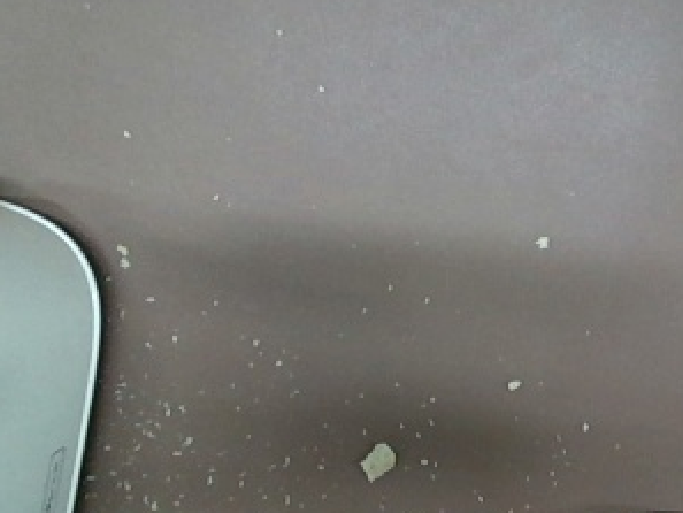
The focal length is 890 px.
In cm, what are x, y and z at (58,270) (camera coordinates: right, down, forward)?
(-12.1, 0.6, 40.1)

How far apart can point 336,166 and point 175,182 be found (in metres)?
0.076

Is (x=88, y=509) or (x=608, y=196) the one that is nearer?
(x=608, y=196)

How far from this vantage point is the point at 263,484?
0.440m

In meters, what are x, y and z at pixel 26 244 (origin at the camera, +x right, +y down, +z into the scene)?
(-0.131, -0.005, 0.391)

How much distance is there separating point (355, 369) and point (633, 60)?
0.634 feet

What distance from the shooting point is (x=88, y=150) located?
0.431 meters

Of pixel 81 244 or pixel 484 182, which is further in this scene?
pixel 81 244

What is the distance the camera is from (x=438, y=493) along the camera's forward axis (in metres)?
0.430

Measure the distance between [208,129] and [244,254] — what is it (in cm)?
6.0

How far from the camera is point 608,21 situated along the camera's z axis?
393mm

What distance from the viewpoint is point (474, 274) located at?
415mm

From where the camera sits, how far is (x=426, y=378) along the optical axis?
1.390 feet

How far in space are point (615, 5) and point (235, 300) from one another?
22.2cm

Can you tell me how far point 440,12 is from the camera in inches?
15.86

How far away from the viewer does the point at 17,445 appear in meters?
0.365

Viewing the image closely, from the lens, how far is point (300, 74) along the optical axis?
1.360ft

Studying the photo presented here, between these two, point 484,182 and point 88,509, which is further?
point 88,509

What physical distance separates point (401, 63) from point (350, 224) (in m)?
0.078

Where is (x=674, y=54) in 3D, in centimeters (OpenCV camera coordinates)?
(15.2, -9.2, 39.1)

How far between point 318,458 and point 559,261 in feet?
0.493
